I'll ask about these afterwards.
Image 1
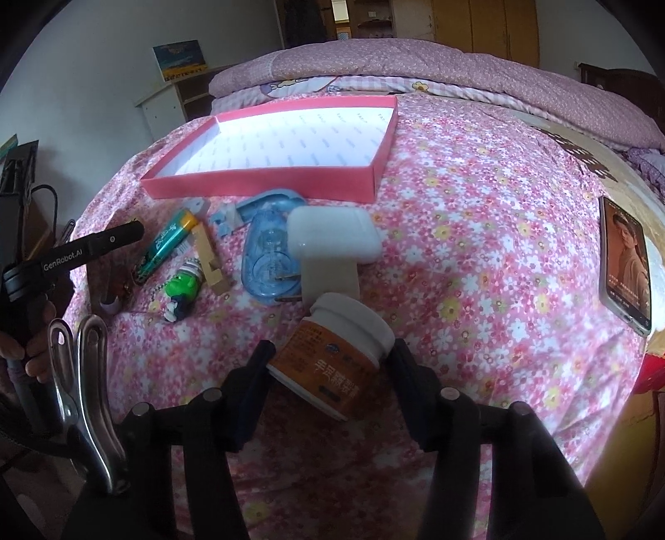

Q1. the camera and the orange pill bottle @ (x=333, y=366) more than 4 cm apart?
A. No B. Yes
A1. B

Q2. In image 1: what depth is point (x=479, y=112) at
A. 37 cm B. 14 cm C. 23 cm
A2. A

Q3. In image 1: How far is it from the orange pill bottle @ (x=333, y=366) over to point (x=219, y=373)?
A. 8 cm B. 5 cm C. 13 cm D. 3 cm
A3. A

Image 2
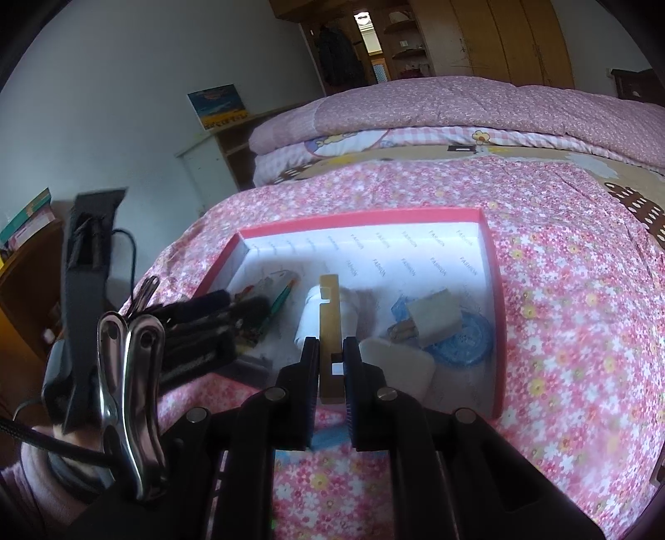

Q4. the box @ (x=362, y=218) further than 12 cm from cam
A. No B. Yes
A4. B

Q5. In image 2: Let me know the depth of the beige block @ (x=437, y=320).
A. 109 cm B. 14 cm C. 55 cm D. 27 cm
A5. B

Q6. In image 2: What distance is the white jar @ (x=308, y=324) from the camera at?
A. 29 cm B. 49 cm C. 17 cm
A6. C

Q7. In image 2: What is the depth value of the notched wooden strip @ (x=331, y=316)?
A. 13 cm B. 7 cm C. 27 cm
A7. A

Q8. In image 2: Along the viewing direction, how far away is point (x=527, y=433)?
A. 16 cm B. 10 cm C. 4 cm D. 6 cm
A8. B

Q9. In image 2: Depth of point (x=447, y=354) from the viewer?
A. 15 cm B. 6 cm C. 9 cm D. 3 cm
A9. A

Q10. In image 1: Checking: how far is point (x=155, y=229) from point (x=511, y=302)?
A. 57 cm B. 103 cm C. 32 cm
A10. C

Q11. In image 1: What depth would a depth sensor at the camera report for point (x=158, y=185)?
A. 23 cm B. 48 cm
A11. A

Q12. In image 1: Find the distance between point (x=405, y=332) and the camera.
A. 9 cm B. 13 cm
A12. B

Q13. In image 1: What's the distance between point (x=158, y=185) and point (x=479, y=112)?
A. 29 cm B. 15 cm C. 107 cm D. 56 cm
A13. D

